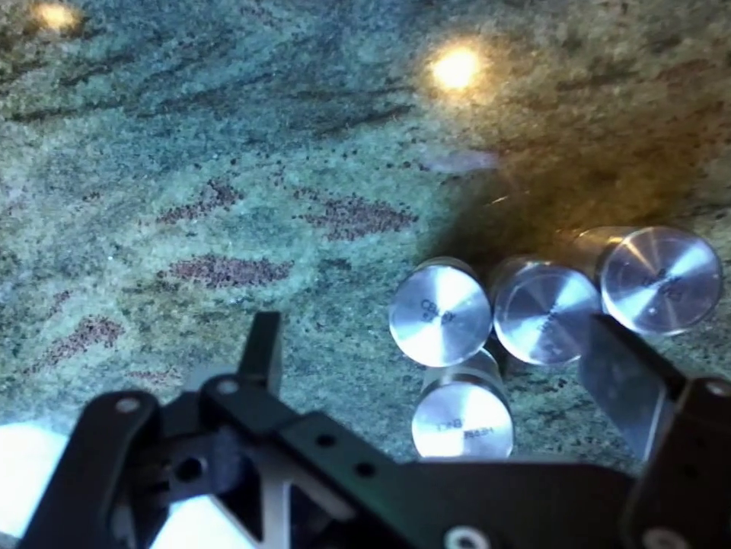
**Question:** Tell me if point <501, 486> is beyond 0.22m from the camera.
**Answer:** no

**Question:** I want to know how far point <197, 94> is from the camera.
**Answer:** 0.356m

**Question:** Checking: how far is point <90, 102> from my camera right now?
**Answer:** 0.369m

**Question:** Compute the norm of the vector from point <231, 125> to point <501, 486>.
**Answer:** 0.313m

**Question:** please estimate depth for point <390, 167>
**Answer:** 0.342m

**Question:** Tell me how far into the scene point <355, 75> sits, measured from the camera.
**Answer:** 0.339m

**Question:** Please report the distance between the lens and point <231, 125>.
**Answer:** 0.355m

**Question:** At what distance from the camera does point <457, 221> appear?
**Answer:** 0.338m

